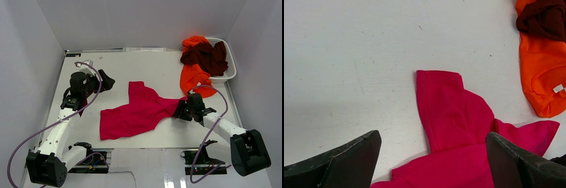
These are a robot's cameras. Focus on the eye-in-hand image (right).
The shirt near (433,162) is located 215 mm from the end effector's fingertips.
